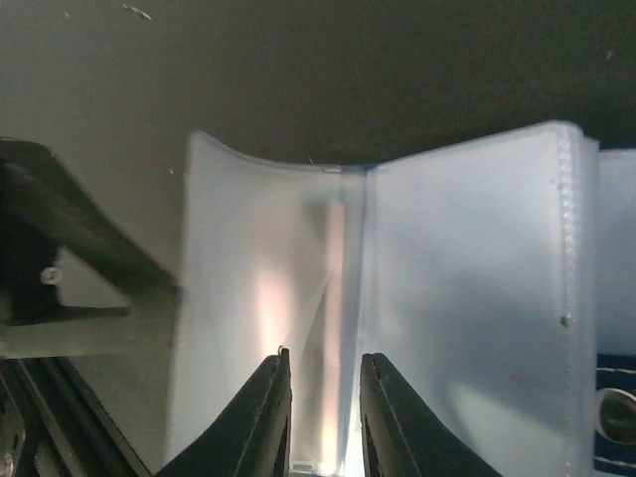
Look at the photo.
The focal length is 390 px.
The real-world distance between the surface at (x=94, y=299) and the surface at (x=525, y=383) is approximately 23.0 cm.
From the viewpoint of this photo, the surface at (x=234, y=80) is 17.5 cm away.
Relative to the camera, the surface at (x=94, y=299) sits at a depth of 23.0 cm.
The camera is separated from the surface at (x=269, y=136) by 15.8 cm.
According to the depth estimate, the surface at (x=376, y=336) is 10.2 cm from the camera.
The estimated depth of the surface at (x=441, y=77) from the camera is 11.8 cm.
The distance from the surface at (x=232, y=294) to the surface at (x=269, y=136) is 6.5 cm.
